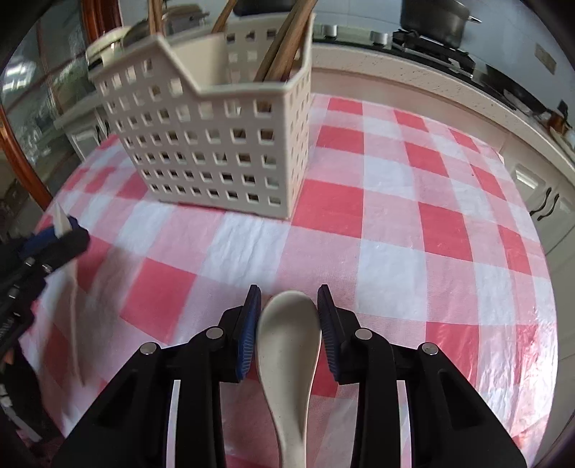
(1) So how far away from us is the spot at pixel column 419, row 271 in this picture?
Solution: 14.9cm
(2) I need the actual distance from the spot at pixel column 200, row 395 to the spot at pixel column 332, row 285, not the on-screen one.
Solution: 11.4cm
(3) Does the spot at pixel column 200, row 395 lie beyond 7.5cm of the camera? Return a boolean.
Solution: false
